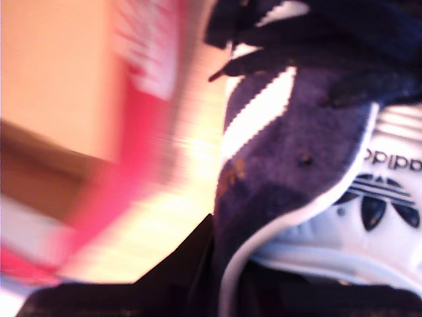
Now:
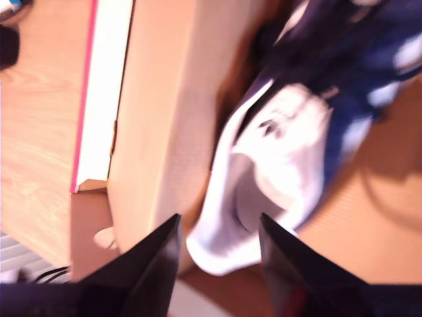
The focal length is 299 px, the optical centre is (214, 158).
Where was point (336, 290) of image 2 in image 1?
on the gripper
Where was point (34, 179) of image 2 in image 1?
out of view
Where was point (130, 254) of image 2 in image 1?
on the gripper
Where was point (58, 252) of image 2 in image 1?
out of view
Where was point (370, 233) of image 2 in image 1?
[94, 87]
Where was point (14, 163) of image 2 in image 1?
out of view
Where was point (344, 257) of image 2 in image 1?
[79, 114]
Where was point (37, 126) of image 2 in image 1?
out of view
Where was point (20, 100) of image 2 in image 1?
out of view
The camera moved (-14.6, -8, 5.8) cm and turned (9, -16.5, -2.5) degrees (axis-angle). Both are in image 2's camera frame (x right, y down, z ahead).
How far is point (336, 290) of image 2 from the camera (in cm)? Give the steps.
In image 1: it moves with the camera, so can't triangulate
Estimated depth ≈ 6.7 cm
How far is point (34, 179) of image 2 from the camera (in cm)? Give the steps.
In image 1: out of view, so can't triangulate
Estimated depth ≈ 49.8 cm
